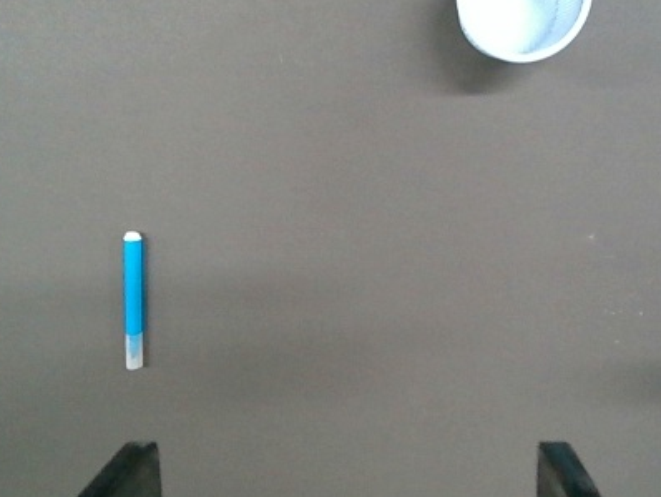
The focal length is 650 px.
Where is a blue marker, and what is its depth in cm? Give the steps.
Position in the image: (132, 243)
Edge pixels: (133, 231), (133, 368)
Size in the image = 368 − 231 = 137 px
True size ≈ 13.4 cm
Distance = focal length × true size / size in the image = 650 × 13.4 / 137 = 63.6 cm
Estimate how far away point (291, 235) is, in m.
0.58
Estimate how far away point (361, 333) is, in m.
0.60
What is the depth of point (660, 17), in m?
0.52
